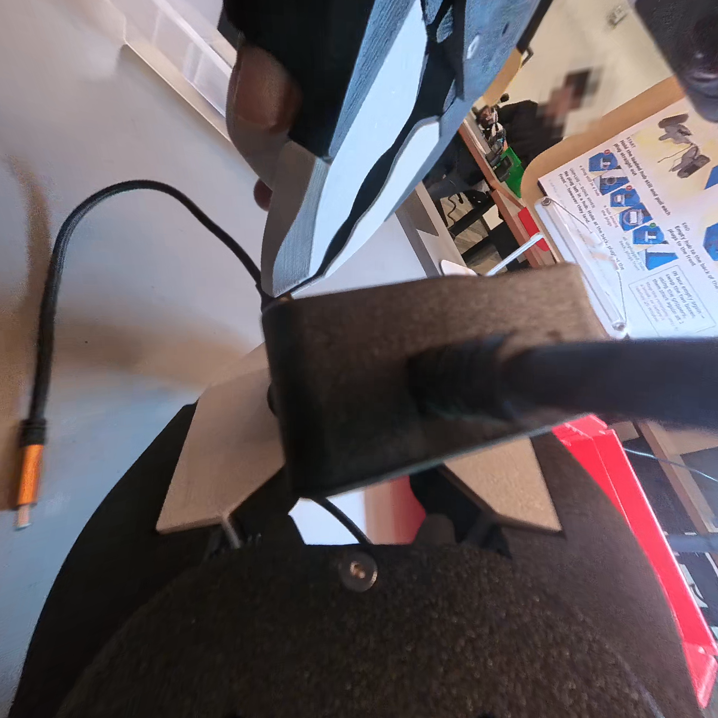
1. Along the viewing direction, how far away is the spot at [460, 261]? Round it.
roughly 59 cm
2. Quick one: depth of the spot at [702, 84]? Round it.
roughly 9 cm
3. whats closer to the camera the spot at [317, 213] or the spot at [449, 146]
the spot at [317, 213]
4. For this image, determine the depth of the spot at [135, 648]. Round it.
roughly 4 cm
